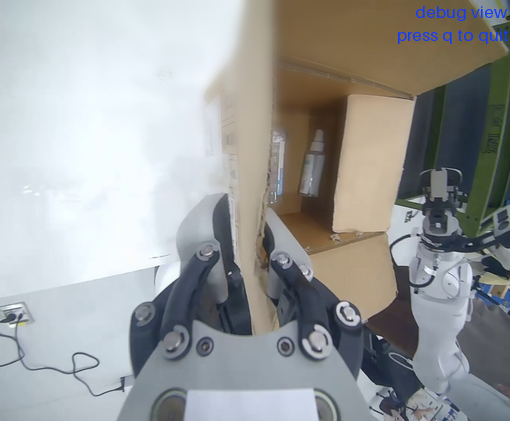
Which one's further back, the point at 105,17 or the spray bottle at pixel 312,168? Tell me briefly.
Looks like the spray bottle at pixel 312,168.

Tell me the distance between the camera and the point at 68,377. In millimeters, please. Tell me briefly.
About 865 millimeters from the camera.

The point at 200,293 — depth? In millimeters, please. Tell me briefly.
About 79 millimeters.

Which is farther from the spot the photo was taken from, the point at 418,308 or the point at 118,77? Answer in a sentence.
The point at 418,308 lies farther out.

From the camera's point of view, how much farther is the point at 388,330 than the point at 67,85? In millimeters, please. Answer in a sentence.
The gap is 569 millimeters.

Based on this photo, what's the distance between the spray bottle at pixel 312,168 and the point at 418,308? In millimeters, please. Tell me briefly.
Straight line: 430 millimeters.

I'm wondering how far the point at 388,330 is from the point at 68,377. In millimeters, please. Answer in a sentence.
It comes to 1583 millimeters.

